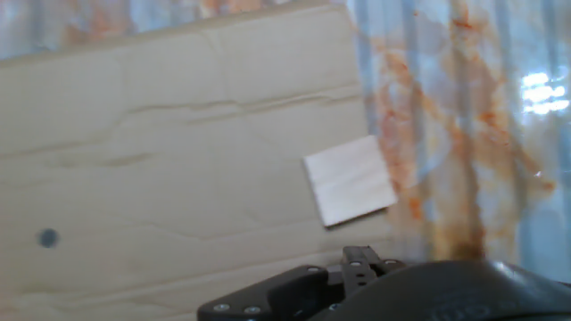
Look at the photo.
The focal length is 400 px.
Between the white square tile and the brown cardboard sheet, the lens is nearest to the white square tile.
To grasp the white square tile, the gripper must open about 60 mm.
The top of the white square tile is 65 mm above the work surface.
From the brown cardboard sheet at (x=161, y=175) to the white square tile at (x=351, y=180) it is 180 mm.
